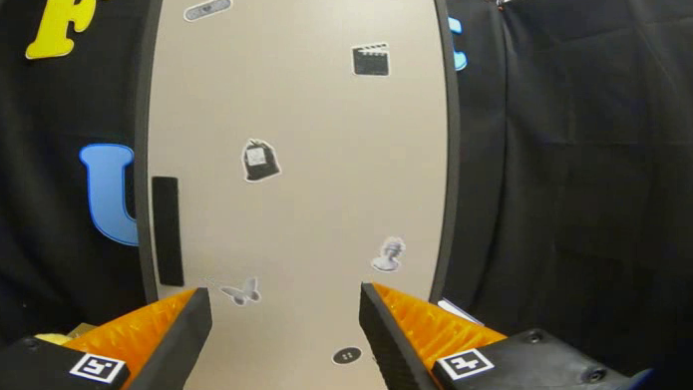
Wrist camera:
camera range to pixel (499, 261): 110.1 centimetres.
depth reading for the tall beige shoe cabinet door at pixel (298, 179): 36.5 centimetres.
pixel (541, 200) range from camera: 97.9 centimetres.
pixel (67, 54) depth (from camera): 57.6 centimetres.
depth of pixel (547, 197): 95.6 centimetres.
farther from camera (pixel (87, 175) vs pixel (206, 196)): Pixel (87, 175).
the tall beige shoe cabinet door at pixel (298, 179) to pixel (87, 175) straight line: 69.2 centimetres.
